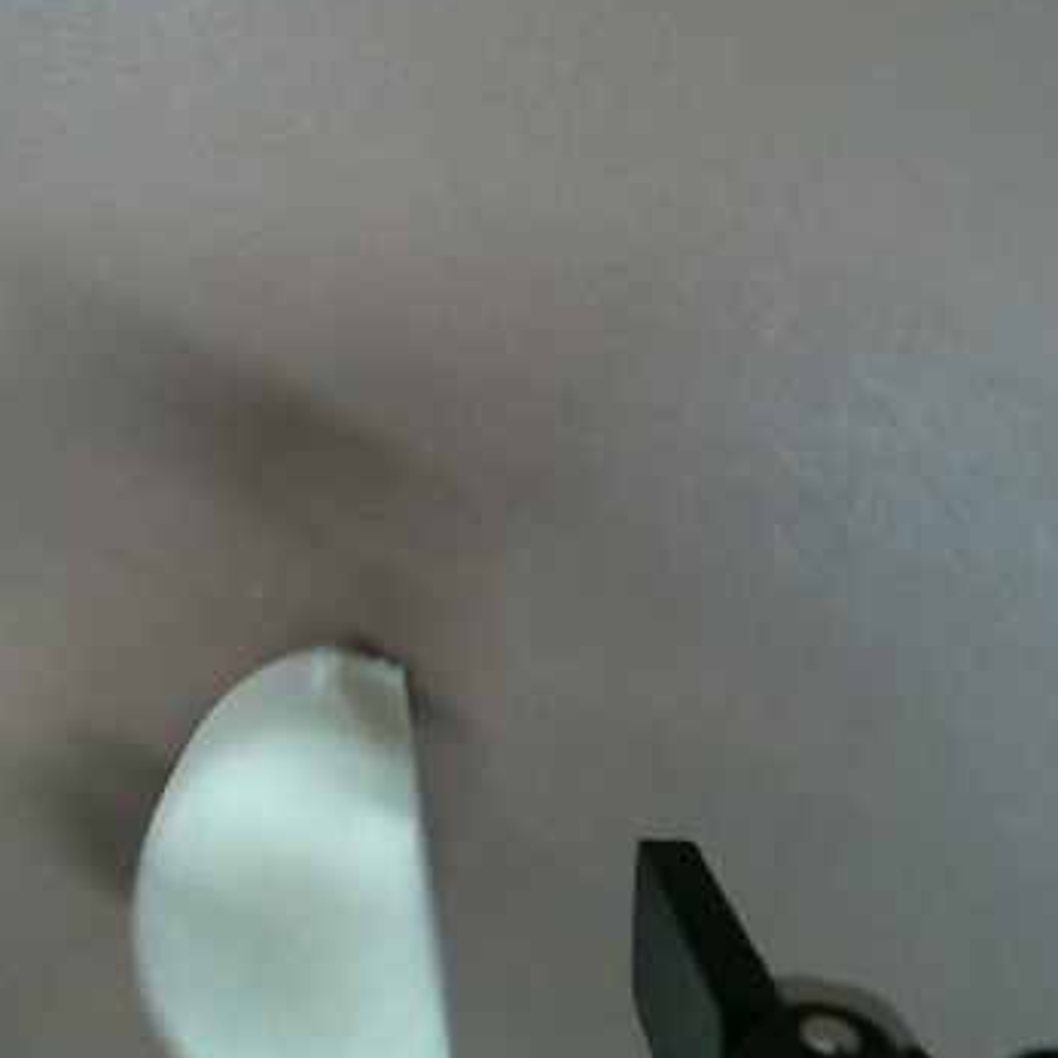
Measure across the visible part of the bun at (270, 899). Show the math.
Actual span ≈ 4.3 cm
Edges: (132, 917), (431, 880)
Apparent span = sqrt((431 - 132)^2 + (917 - 880)^2) = 301 px
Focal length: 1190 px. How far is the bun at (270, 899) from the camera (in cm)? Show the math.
Distance = focal length * actual span / apparent span = 1190 * 4.3 / 301 = 17.0 cm
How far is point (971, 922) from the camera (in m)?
0.208
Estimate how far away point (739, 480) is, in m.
0.187
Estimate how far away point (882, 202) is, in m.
0.177
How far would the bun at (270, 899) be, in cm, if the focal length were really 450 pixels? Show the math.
Distance = focal length * actual span / apparent span = 450 * 4.3 / 301 = 6.4 cm
